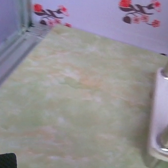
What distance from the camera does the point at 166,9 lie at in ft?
1.575

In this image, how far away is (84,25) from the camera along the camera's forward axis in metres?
0.575

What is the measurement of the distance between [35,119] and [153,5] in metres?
0.383

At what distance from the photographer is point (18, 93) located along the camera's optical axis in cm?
38.5

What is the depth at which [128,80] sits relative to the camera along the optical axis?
45.1 cm

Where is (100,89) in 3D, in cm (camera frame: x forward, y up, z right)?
(42.0, -1.1, 3.6)

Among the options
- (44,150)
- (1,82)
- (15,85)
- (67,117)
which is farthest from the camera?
(1,82)

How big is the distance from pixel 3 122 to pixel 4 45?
0.267 meters

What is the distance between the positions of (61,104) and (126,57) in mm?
230

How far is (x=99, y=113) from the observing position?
0.371 meters

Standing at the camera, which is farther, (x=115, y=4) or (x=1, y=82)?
(x=115, y=4)

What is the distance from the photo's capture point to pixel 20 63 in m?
0.463

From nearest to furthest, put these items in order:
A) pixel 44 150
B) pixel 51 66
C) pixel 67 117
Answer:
pixel 44 150
pixel 67 117
pixel 51 66

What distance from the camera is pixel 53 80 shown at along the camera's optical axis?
0.420m

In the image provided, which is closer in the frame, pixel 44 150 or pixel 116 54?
pixel 44 150

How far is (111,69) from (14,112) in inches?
9.26

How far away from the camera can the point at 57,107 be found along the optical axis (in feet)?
1.217

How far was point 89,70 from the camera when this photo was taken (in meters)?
0.460

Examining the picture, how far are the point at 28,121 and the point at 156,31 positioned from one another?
0.392 metres

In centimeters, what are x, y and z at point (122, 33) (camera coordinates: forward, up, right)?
(55.5, 13.9, 10.6)

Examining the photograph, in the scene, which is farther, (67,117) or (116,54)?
(116,54)

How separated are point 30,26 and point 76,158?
1.404 ft

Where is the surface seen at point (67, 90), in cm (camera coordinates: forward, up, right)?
(40.5, -1.4, -3.1)
